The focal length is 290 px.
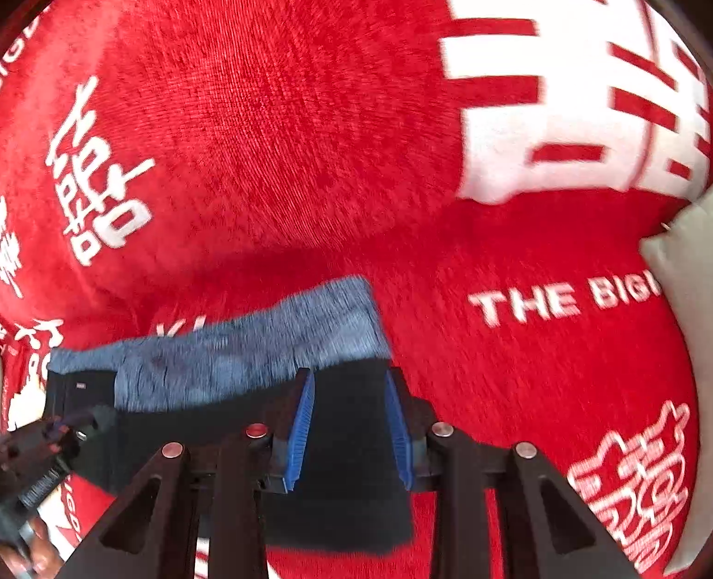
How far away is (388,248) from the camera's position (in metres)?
0.210

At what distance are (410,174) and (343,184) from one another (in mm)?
38

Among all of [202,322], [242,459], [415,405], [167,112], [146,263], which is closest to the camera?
[242,459]

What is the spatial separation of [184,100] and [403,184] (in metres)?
0.134

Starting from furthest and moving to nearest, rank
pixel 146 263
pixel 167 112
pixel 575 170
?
1. pixel 146 263
2. pixel 575 170
3. pixel 167 112

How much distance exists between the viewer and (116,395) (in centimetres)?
17.5

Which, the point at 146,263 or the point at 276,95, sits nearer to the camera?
the point at 276,95

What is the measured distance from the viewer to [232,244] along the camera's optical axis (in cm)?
19.2

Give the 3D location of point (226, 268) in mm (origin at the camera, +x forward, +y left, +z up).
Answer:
(220, 108, 19)

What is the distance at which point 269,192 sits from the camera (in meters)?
0.155

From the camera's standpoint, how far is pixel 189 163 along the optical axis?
0.436 ft

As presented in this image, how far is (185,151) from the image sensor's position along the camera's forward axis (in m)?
0.127

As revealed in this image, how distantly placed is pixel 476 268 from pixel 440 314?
1.89 inches

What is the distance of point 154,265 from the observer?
0.209 meters

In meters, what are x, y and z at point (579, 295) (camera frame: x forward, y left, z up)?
(0.181, -0.183, -0.002)

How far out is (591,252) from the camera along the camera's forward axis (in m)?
0.193

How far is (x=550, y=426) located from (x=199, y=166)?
0.274 meters

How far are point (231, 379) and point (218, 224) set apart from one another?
0.339 feet

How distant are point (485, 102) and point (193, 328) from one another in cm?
30.4

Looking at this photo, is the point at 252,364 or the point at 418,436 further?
the point at 252,364

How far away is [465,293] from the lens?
20.4 cm

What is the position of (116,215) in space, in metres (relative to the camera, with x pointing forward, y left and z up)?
(0.154, 0.180, 0.059)

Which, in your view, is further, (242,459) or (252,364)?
(252,364)
